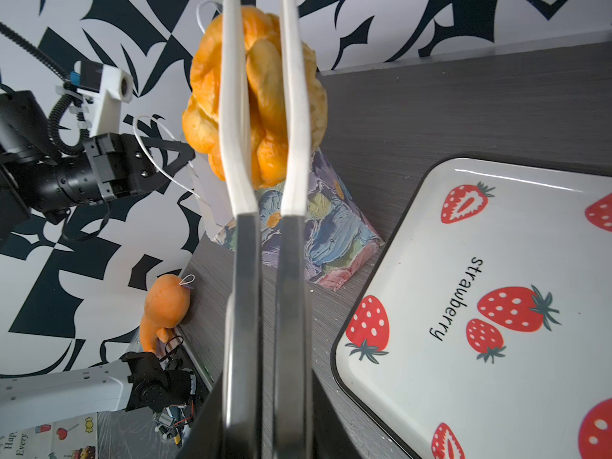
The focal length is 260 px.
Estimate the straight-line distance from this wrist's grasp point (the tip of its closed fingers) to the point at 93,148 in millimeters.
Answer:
295

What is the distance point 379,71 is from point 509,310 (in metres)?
0.467

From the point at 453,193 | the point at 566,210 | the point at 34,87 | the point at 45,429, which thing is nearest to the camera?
the point at 566,210

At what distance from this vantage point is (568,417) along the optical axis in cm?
27.7

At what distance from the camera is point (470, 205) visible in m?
0.383

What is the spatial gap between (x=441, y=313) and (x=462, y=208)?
0.137 metres

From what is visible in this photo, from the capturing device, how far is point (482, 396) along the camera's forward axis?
1.013ft

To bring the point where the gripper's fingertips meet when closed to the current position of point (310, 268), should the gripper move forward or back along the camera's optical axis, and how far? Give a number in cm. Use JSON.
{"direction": "forward", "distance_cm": 26.4}

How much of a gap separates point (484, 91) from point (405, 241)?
0.804 ft

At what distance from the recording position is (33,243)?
0.490 m

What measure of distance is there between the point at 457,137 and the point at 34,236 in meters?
0.841

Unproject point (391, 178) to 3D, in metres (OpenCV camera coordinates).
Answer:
(0.139, -0.081, 0.463)

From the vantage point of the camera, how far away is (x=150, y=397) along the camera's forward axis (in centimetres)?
42.8

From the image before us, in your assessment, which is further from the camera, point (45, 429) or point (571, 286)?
point (45, 429)

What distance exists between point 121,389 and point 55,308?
0.358 metres

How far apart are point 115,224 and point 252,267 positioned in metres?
0.718

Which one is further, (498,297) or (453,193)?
(453,193)

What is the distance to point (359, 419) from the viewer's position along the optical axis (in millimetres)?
345

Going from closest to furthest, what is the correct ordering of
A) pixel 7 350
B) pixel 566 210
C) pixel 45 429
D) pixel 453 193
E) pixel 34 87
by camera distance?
pixel 566 210 < pixel 453 193 < pixel 34 87 < pixel 7 350 < pixel 45 429

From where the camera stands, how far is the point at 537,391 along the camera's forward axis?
0.958 ft

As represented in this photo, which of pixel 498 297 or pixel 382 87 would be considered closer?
pixel 498 297

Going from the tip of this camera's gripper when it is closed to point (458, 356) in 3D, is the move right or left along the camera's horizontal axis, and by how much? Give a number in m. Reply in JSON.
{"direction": "right", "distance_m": 0.190}

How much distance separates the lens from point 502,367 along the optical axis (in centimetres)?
31.0

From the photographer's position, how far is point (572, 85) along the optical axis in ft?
1.247

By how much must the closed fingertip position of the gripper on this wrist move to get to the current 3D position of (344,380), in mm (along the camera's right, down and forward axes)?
(66, 149, 280)

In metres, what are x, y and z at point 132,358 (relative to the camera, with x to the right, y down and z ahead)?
(-0.327, 0.228, 0.439)

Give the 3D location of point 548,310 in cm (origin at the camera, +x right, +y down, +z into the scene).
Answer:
(24.9, 7.9, 31.1)
